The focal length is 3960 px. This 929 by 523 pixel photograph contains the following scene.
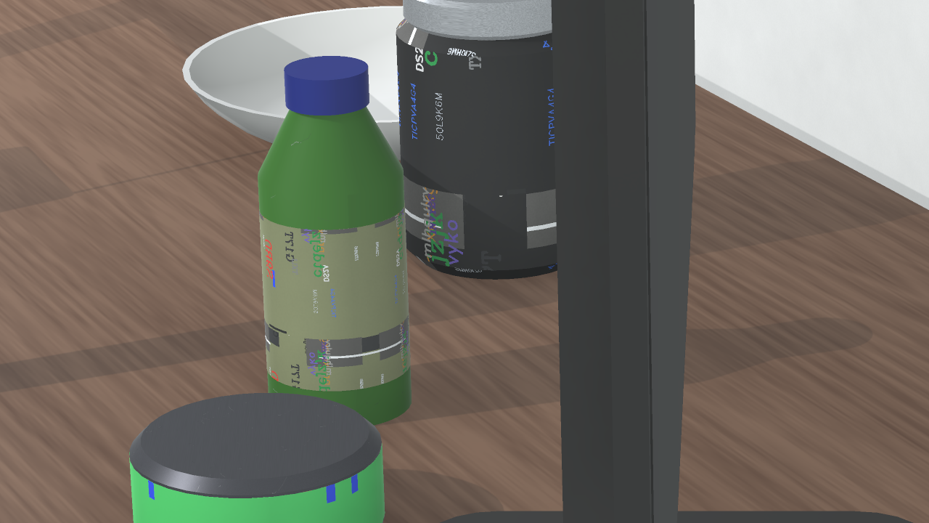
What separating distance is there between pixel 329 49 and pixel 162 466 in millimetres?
534

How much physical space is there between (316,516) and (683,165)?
0.175 metres

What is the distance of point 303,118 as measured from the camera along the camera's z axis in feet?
4.600

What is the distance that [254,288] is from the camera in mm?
1568

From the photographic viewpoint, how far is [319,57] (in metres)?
1.419

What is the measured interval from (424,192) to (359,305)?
0.162 m

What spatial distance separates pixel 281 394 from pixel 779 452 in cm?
17.8

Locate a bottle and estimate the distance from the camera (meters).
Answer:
[334,246], 1.402 meters

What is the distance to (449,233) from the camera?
156.3cm

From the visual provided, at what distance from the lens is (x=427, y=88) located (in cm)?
154.8

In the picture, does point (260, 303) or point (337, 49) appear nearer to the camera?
point (260, 303)

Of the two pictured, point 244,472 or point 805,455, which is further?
point 805,455

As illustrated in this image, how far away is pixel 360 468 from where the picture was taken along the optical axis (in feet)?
4.297

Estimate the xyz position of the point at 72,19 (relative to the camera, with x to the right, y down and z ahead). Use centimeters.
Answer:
(-19.2, -11.8, 194.0)

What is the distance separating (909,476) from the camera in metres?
1.369

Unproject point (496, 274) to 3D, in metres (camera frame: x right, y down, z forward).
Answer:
(0.013, 0.005, 1.566)

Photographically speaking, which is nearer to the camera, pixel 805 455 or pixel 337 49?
pixel 805 455

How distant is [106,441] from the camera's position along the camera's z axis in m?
1.422
